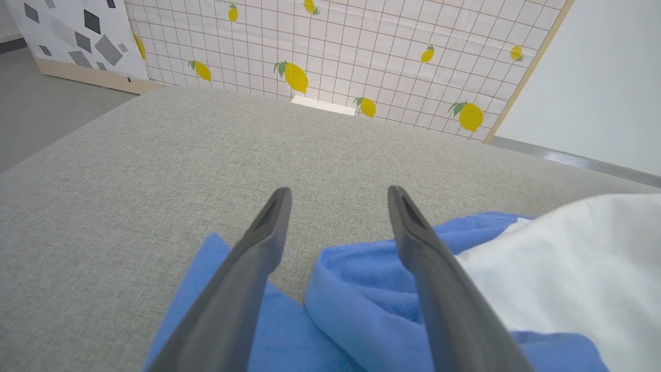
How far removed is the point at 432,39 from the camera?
70.5 cm

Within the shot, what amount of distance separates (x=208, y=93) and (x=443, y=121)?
74.4cm

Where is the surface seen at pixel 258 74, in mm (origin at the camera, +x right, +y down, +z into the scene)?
(-239, -348, 858)

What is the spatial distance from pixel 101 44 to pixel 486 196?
1264 millimetres

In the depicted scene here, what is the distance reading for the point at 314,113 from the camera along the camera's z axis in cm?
36.5

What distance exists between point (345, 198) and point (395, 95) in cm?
69.2

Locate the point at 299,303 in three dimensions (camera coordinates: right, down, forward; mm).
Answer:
(-18, 78, 154)

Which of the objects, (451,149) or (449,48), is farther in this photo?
(449,48)

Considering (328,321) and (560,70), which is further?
(560,70)

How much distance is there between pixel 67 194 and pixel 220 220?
13.3 cm

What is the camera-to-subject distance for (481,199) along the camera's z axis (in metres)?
0.252

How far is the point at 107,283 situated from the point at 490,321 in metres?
0.199

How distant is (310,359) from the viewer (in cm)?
13.1

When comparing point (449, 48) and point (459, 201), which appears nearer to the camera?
point (459, 201)

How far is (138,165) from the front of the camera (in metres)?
0.231

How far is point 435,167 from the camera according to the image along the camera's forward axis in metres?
0.286

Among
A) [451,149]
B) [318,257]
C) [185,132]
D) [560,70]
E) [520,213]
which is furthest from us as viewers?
[560,70]

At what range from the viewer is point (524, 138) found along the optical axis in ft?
3.374

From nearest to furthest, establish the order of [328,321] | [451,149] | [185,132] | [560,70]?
[328,321] → [185,132] → [451,149] → [560,70]

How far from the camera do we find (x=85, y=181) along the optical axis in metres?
0.211

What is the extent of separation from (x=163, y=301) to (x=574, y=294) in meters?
0.252

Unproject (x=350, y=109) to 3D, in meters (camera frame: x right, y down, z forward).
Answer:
(0.076, -0.229, 0.866)

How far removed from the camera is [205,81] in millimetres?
899
